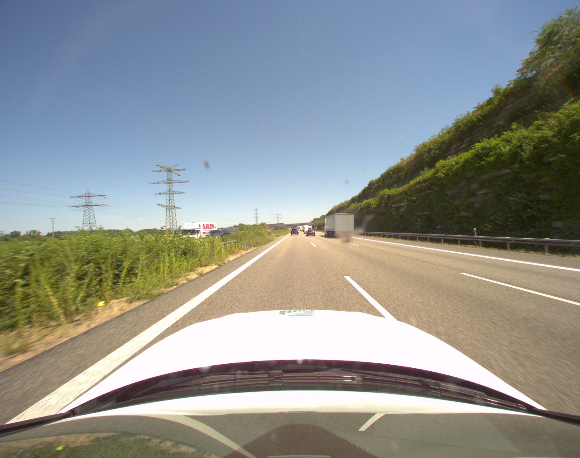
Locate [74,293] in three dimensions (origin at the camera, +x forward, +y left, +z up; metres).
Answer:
(3.59, 3.63, -1.08)

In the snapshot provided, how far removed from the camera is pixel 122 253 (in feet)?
17.9

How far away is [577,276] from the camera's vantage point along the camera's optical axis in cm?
622

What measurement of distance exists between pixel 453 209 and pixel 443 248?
9112 mm

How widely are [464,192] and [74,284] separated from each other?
26.8 meters

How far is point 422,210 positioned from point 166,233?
28.6m

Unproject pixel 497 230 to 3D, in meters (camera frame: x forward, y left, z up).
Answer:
(16.83, -15.82, -0.18)

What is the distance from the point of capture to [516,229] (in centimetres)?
1516

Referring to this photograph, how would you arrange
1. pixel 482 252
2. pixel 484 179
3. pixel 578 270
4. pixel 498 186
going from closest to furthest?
pixel 578 270 → pixel 482 252 → pixel 498 186 → pixel 484 179

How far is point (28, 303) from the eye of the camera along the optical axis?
12.0ft

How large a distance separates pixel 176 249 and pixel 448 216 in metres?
24.8

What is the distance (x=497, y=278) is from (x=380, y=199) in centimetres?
4023

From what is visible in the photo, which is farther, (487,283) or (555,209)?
(555,209)

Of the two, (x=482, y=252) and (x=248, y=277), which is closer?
(x=248, y=277)

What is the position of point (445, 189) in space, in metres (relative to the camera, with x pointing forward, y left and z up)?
(23.90, -16.63, 4.14)

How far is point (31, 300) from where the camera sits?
3670 millimetres

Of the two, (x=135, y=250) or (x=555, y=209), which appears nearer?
(x=135, y=250)

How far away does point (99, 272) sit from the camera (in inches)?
189

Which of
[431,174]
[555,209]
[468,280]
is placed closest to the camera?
[468,280]

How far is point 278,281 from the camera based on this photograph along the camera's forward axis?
20.9 feet

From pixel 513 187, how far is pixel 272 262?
1889 centimetres

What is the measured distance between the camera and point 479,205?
1929cm

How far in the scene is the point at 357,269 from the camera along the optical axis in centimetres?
810
